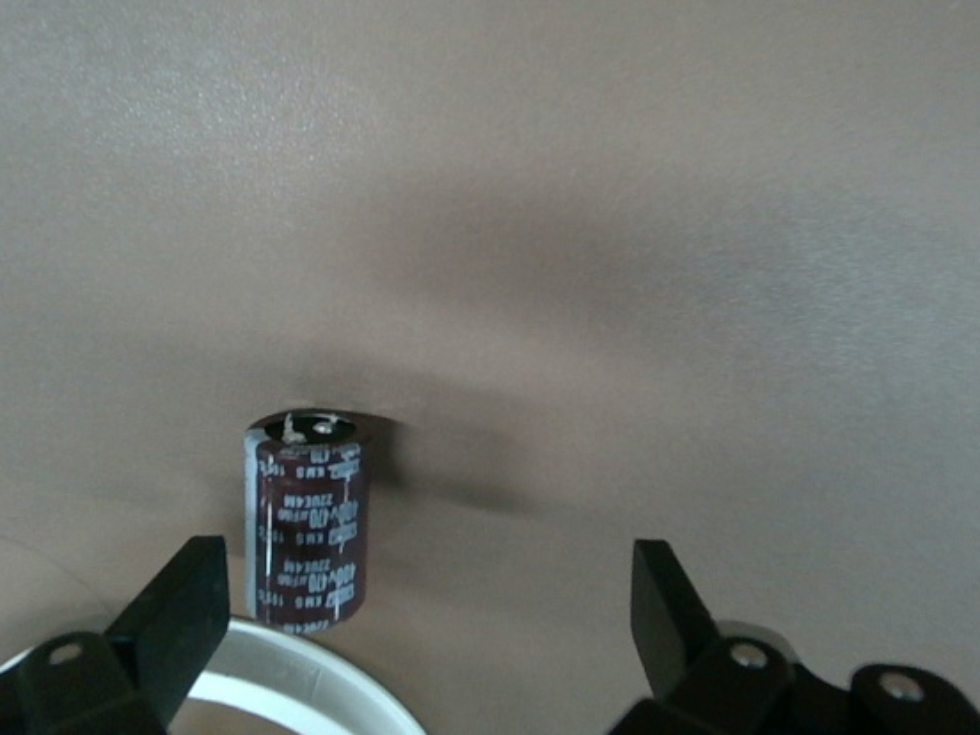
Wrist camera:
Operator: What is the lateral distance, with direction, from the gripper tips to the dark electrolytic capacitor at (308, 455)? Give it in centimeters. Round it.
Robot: left by 3 cm
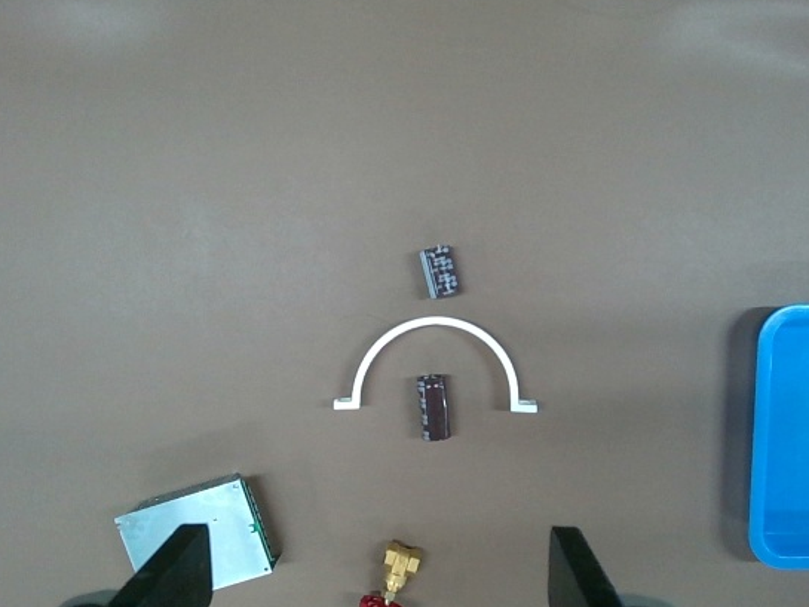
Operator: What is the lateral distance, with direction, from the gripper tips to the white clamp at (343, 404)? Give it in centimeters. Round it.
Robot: left by 6 cm
